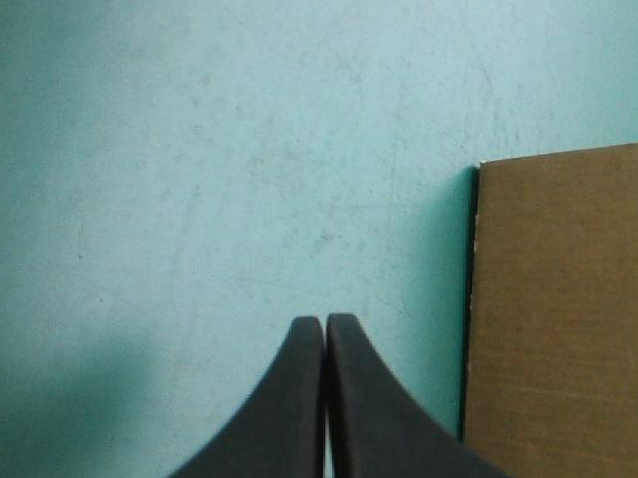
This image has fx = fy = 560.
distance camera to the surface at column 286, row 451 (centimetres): 7
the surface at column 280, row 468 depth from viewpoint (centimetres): 7
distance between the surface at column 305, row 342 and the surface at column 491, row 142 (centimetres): 24
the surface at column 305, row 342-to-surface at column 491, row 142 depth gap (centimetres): 21
